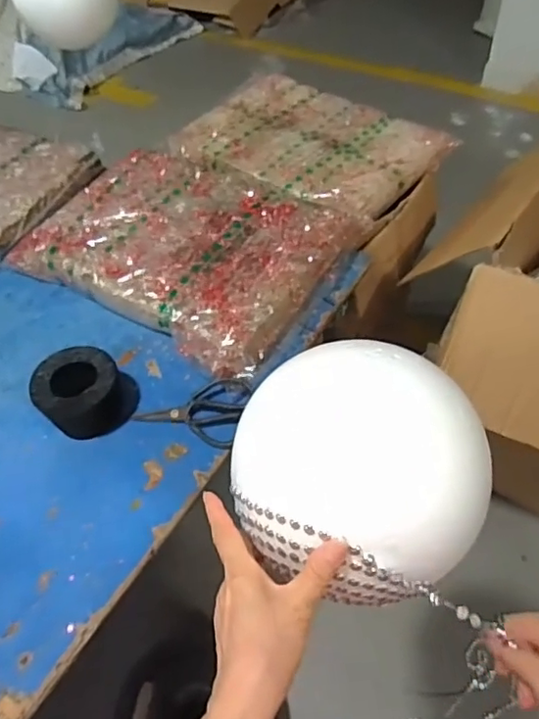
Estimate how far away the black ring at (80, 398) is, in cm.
80.4
